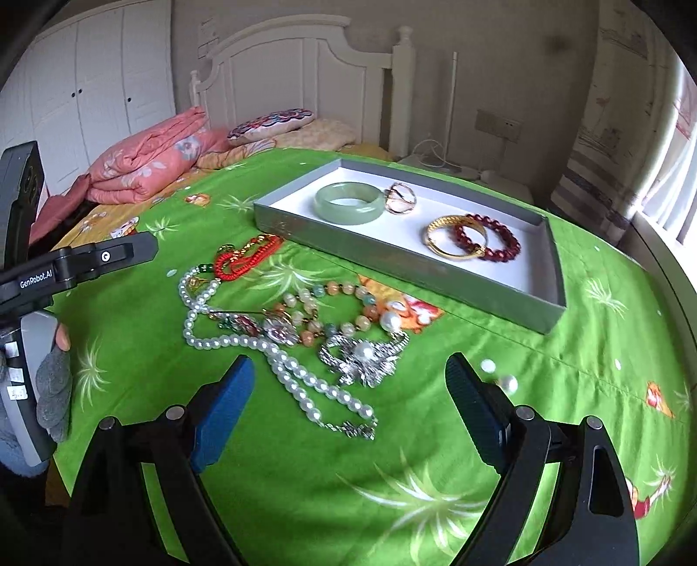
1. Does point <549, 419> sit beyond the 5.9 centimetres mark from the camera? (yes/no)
Yes
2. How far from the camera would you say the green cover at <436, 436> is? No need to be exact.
12 centimetres
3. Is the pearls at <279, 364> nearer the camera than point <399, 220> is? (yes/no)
Yes
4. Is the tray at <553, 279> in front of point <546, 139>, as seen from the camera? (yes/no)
Yes
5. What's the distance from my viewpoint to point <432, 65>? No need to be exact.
72 centimetres
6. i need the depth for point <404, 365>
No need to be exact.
16 centimetres
